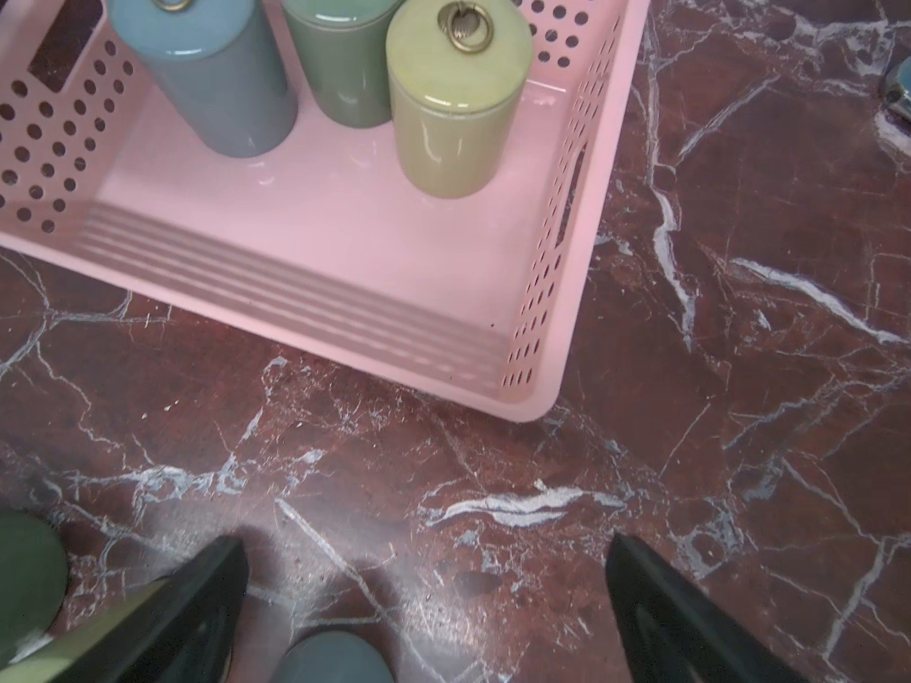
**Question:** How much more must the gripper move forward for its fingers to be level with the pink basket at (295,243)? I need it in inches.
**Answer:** It's 8.4 in.

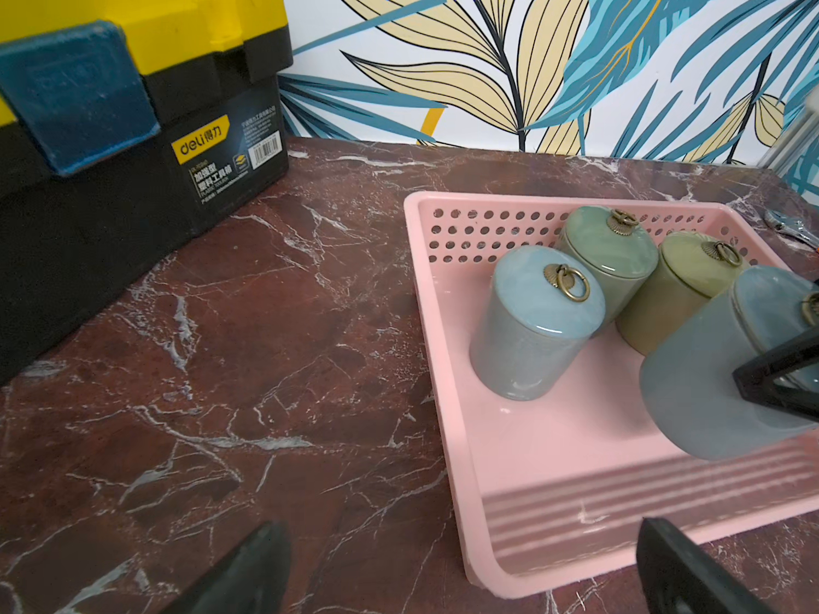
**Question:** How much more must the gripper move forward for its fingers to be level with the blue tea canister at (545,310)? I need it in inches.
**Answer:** It's 5.9 in.

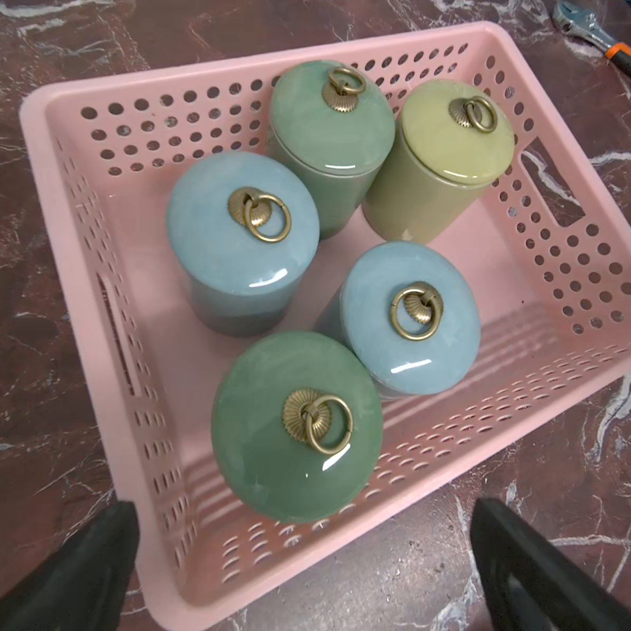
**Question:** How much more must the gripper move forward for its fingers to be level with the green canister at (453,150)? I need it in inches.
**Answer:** It's 7.0 in.

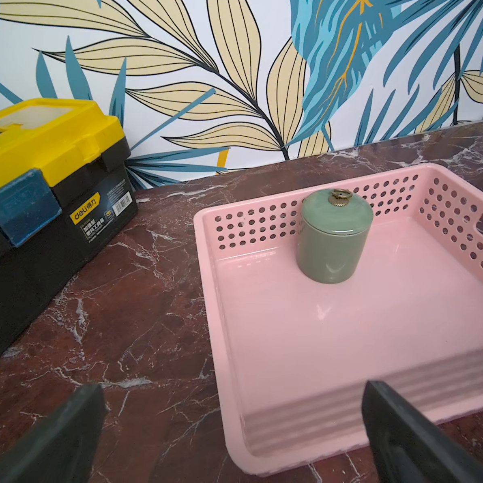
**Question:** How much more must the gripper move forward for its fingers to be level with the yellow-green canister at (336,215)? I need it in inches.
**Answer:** It's 8.6 in.

